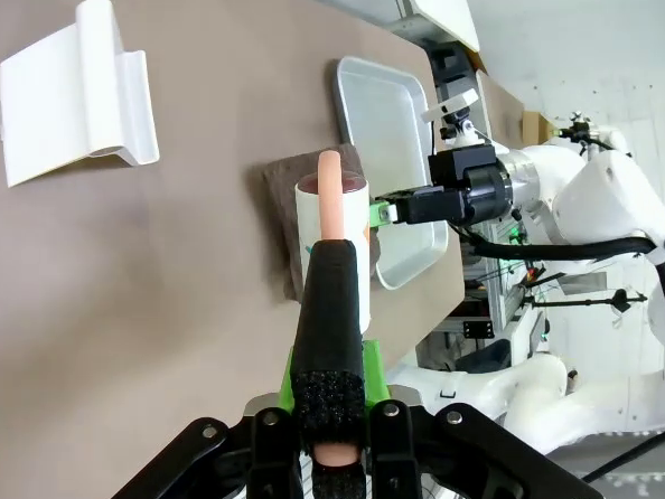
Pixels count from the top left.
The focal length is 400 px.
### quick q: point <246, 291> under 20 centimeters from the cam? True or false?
false

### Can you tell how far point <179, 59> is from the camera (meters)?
about 0.363 meters

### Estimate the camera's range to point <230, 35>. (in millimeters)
about 417 millimeters

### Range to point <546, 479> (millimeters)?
about 72 millimeters

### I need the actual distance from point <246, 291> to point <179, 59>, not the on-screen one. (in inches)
about 10.0 inches

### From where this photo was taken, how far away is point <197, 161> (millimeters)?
about 379 millimeters

